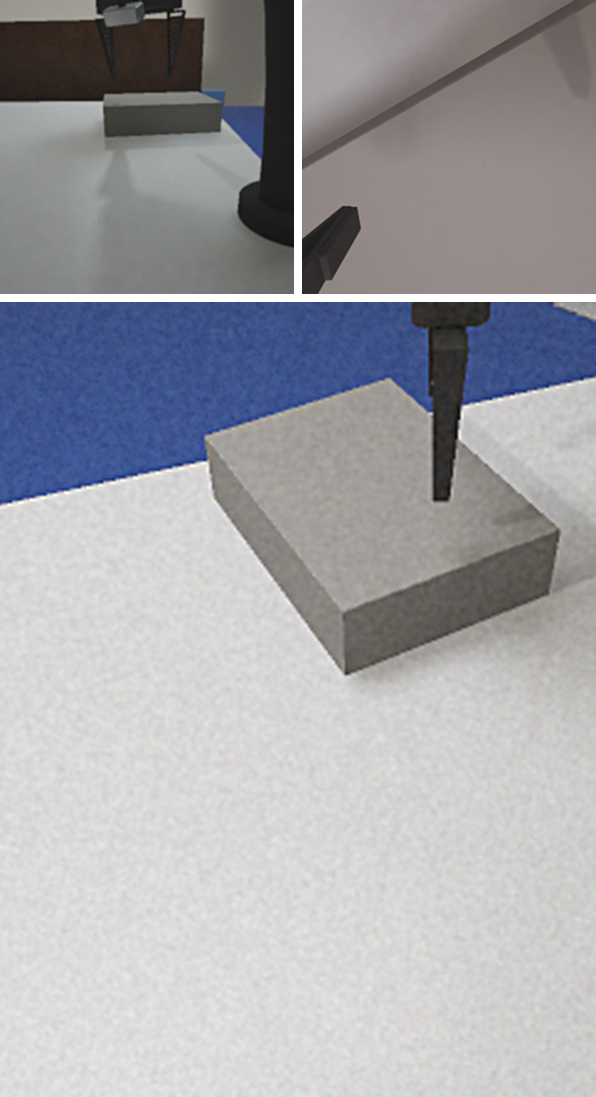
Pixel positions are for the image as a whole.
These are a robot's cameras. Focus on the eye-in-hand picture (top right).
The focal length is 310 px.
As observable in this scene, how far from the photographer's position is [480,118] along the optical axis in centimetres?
13.9

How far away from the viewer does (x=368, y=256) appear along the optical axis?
0.586ft

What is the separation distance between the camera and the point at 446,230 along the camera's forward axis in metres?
0.165

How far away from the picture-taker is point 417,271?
0.179 meters

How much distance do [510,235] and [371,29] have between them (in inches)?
5.61

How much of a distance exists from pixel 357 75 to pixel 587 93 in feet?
0.453

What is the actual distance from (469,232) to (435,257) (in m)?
0.026

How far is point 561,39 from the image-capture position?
0.122 metres

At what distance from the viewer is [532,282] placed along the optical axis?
0.171 m

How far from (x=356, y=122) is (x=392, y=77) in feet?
0.134

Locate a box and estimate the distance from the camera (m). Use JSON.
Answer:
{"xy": [500, 175], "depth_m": 0.149}

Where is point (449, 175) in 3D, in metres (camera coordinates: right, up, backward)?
(0.000, -0.014, -0.153)

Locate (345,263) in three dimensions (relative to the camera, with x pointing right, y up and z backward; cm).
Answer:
(-5.9, -6.7, -18.3)

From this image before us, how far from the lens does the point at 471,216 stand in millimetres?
160

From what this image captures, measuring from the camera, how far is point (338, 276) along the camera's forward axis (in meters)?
0.187
